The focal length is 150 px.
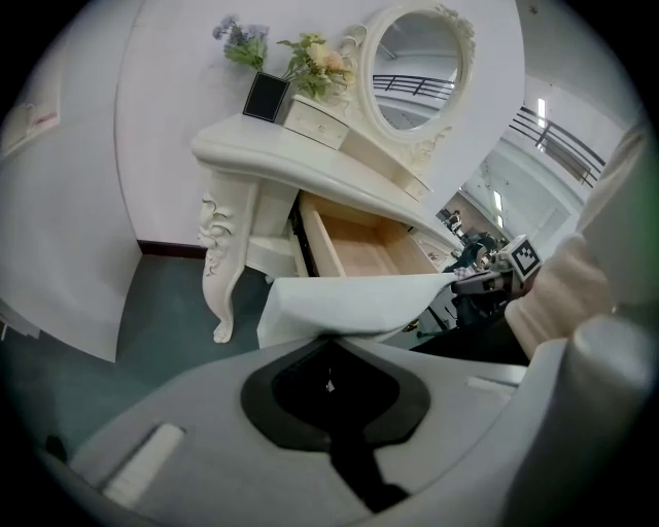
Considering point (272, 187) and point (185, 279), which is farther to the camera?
point (185, 279)

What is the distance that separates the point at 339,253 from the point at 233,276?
0.226m

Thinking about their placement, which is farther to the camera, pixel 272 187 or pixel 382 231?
pixel 382 231

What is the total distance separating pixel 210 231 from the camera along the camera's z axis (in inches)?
7.81

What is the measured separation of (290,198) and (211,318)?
0.704 m

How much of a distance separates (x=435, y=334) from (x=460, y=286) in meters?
1.460

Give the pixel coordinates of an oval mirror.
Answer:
(418, 67)

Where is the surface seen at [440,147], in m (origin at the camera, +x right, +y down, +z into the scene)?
(0.586, -0.600, 0.610)

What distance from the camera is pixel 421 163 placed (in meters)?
0.661

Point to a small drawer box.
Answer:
(321, 121)

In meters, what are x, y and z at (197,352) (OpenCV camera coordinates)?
(-0.560, 0.390, 0.483)

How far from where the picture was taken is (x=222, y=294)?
0.318 metres

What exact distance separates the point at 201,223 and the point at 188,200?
536 mm

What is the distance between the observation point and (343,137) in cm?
39.9

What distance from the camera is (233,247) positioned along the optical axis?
0.797ft

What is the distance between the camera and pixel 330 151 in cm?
35.8

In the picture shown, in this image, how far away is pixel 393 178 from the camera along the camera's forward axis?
0.669 m

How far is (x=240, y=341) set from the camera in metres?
0.608

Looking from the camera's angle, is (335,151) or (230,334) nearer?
(335,151)
